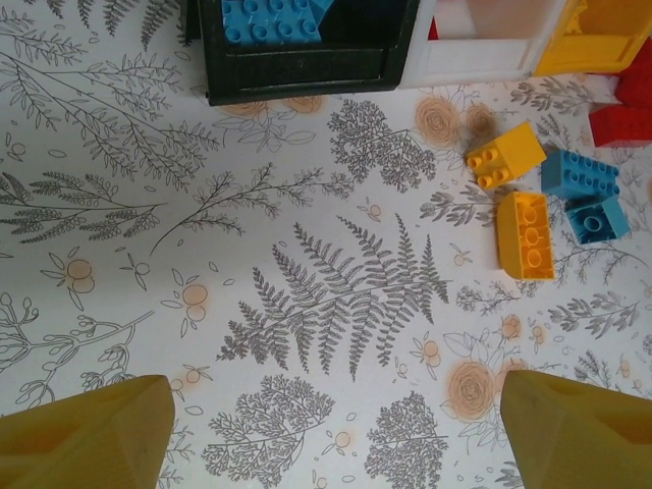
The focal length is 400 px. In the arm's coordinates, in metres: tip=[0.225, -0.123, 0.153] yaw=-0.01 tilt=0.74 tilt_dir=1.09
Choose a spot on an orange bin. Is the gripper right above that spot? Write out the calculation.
Orange bin: pixel (596, 46)
Spot straight below the gripper: (241, 353)
Offset right in the picture ≈ 0.267 m
Offset up in the picture ≈ 0.230 m
Picture right, in the arm's axes = (cos(yaw), sin(yaw)) = (cos(-0.01), sin(-0.01)) = (1.000, -0.010)
Picture up, in the arm's axes = (-sin(yaw), cos(yaw)) = (0.010, 1.000)
Move = offset right × picture right + offset up × picture up = 0.267 × (1.000, -0.010) + 0.230 × (0.010, 1.000) = (0.269, 0.227) m
Target = tip + move = (0.225, -0.123) + (0.269, 0.227) = (0.494, 0.104) m
Distance to move = √(0.269² + 0.227²) = 0.352 m
Lined up (within 0.02 m)? 0.352 ≥ 0.02, so no
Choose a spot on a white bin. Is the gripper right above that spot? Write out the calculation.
White bin: pixel (479, 65)
Spot straight below the gripper: (241, 353)
Offset right in the picture ≈ 0.149 m
Offset up in the picture ≈ 0.188 m
Picture right, in the arm's axes = (cos(yaw), sin(yaw)) = (cos(-0.01), sin(-0.01)) = (1.000, -0.010)
Picture up, in the arm's axes = (-sin(yaw), cos(yaw)) = (0.010, 1.000)
Move = offset right × picture right + offset up × picture up = 0.149 × (1.000, -0.010) + 0.188 × (0.010, 1.000) = (0.151, 0.187) m
Target = tip + move = (0.225, -0.123) + (0.151, 0.187) = (0.376, 0.064) m
Distance to move = √(0.151² + 0.187²) = 0.240 m
Lined up (within 0.02 m)? 0.240 ≥ 0.02, so no
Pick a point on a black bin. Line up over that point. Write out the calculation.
Black bin: pixel (307, 70)
Spot straight below the gripper: (241, 353)
Offset right in the picture ≈ 0.024 m
Offset up in the picture ≈ 0.153 m
Picture right, in the arm's axes = (cos(yaw), sin(yaw)) = (cos(-0.01), sin(-0.01)) = (1.000, -0.010)
Picture up, in the arm's axes = (-sin(yaw), cos(yaw)) = (0.010, 1.000)
Move = offset right × picture right + offset up × picture up = 0.024 × (1.000, -0.010) + 0.153 × (0.010, 1.000) = (0.026, 0.153) m
Target = tip + move = (0.225, -0.123) + (0.026, 0.153) = (0.251, 0.030) m
Distance to move = √(0.026² + 0.153²) = 0.155 m
Lined up before the move (within 0.02 m)? 0.155 ≥ 0.02, so no
